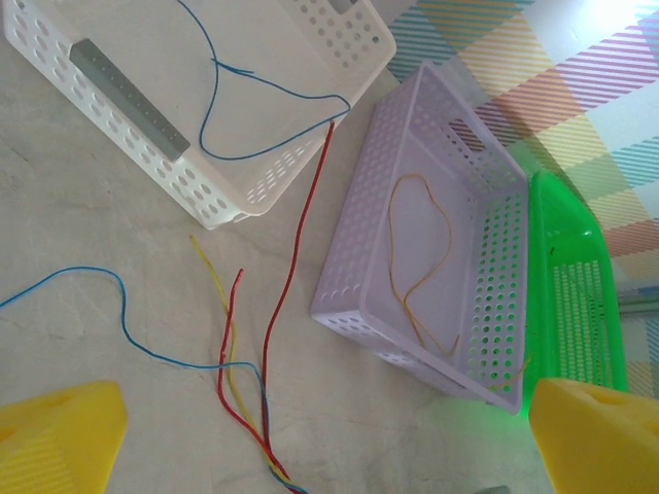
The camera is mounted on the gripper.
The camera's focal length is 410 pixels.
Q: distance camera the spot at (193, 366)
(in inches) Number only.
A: 12.0
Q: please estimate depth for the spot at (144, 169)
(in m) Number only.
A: 0.309
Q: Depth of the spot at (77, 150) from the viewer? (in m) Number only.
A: 0.287
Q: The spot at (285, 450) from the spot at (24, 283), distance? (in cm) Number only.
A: 23.2
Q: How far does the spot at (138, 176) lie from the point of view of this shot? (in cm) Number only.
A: 31.1
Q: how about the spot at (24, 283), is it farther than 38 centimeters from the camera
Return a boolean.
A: False
